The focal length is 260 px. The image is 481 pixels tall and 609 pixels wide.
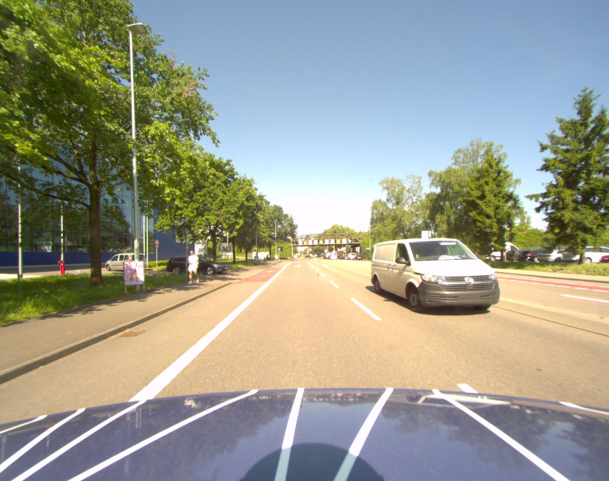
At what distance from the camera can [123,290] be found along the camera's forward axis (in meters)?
11.3

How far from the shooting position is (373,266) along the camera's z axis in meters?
9.78

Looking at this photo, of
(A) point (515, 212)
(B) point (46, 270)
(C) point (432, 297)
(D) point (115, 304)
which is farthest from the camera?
(A) point (515, 212)

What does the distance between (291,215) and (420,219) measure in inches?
1281

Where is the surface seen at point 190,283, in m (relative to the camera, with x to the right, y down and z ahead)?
(-6.00, 2.28, 13.51)

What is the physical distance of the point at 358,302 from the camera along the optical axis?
29.0ft

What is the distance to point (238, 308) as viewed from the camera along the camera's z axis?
8.34m

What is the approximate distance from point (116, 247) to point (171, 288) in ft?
231

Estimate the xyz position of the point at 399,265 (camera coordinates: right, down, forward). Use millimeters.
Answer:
(2817, 774, 7810)

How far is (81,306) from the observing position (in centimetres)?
766

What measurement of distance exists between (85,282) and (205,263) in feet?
23.5

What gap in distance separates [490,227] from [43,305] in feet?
111

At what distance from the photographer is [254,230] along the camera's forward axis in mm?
33999

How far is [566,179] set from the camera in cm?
2113

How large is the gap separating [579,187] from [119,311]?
30304 mm

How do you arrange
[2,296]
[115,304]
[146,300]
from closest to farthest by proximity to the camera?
[115,304]
[146,300]
[2,296]

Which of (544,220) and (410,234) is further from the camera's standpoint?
(410,234)

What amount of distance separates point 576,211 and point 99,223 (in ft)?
102

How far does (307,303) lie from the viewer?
879 centimetres

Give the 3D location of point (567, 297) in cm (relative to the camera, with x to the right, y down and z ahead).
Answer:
(962, 210, 963)

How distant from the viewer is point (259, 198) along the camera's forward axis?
34.9m

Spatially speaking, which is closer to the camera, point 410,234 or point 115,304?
point 115,304

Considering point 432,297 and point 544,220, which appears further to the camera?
point 544,220
